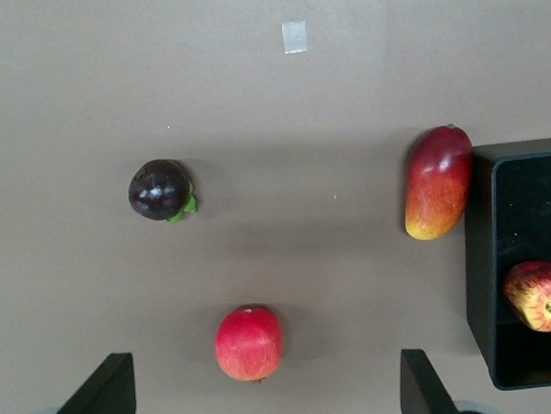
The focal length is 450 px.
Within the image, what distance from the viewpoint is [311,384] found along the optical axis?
57.3 cm

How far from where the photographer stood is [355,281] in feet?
1.728

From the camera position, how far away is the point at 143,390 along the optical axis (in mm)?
589

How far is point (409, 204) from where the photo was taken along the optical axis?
1.519ft

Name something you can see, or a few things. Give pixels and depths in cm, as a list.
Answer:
- box (481,255): 44.3 cm
- pomegranate (249,342): 48.6 cm

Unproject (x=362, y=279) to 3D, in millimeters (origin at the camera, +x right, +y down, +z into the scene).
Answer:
(102, 84, 525)

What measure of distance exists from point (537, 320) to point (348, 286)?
20.2 centimetres

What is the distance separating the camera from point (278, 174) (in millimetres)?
493

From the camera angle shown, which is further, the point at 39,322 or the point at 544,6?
the point at 39,322

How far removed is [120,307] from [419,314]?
359 millimetres

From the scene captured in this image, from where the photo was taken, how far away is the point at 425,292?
52.7 centimetres

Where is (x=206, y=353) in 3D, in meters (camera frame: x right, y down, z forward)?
(-0.084, 0.181, 0.567)

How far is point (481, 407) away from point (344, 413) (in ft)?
0.570

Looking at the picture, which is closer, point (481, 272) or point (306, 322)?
point (481, 272)

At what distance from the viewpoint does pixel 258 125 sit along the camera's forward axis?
0.478 metres

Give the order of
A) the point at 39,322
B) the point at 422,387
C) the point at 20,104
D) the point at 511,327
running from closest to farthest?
the point at 422,387 → the point at 20,104 → the point at 511,327 → the point at 39,322

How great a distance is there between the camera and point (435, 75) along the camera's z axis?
452mm

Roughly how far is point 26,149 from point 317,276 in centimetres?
35.2
